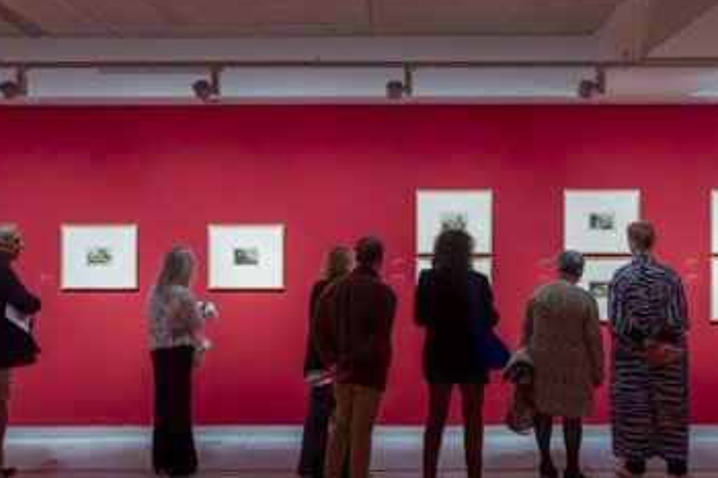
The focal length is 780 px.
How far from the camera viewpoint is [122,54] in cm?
700

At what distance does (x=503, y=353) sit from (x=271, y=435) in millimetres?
2894

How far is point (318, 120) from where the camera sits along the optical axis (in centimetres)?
732

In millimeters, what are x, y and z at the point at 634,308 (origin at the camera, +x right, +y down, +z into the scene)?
(1988, 501, 5492)

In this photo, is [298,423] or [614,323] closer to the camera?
[614,323]

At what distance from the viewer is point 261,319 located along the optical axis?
24.2 ft

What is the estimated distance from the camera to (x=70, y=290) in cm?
748

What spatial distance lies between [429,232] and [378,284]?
2.16 metres

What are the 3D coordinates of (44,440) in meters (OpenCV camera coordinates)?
(-2.87, 1.85, 7.47)

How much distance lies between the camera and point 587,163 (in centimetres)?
713

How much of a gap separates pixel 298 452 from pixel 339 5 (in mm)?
3780

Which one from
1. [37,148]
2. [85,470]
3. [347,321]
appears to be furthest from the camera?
[37,148]

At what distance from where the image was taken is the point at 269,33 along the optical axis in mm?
6883

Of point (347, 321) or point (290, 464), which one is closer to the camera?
point (347, 321)

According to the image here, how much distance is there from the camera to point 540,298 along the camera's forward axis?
18.5 ft

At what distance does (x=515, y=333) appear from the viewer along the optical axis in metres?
7.16

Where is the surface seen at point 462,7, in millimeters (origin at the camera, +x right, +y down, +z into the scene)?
(793, -1759, 5877)

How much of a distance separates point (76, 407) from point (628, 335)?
198 inches

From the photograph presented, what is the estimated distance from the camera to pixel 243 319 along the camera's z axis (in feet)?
24.3

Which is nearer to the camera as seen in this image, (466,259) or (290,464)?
(466,259)

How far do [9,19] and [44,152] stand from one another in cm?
144

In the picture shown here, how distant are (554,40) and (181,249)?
12.0 ft

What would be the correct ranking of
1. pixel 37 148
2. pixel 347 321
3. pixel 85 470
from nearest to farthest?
pixel 347 321, pixel 85 470, pixel 37 148
